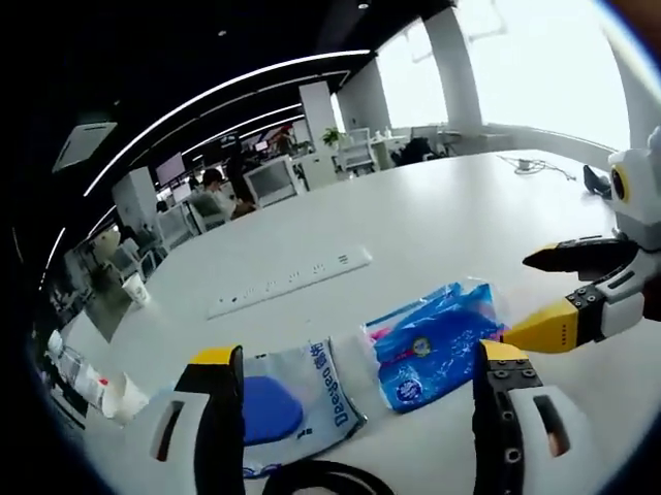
**Question:** How much more remote from the camera is the spot at (489, 246) than the spot at (320, 434)? (in inches)
**Answer:** 6.6 inches

**Question:** Is it the case that the spot at (443, 123) is closer to the camera than the spot at (245, 178)? Answer yes or no.
**Answer:** no

**Question:** Distance of the spot at (189, 227) from the lens? (in inches)
**Answer:** 88.5 inches

**Question:** is the spot at (368, 285) more distant from the lens than the spot at (229, 249)
Answer yes or no.
**Answer:** no

**Question:** In three-dimensional space, how far apart are the spot at (229, 249) and the spot at (189, 227)? (in inches)
**Answer:** 97.2 inches

